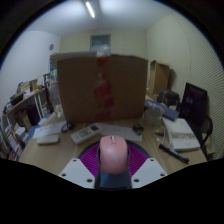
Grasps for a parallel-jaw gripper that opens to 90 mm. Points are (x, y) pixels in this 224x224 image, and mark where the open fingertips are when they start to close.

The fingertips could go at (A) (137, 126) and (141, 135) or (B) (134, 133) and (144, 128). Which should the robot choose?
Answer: B

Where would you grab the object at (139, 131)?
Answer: [[130, 132], [144, 127]]

